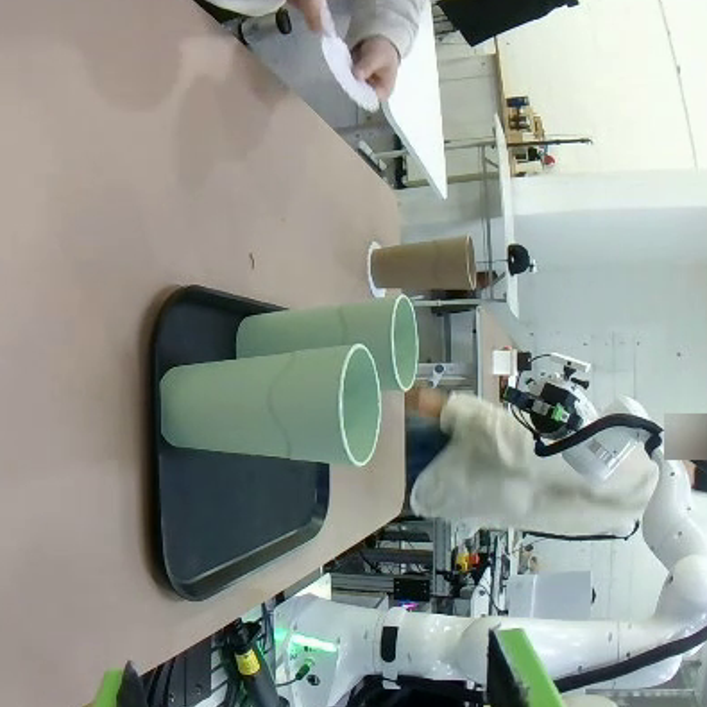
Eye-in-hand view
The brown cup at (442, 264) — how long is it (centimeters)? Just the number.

16.4

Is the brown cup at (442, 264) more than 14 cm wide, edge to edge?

no

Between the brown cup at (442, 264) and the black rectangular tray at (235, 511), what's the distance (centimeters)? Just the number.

54.0

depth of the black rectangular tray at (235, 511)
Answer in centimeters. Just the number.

61.9

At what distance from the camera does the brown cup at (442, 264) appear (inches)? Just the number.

37.7

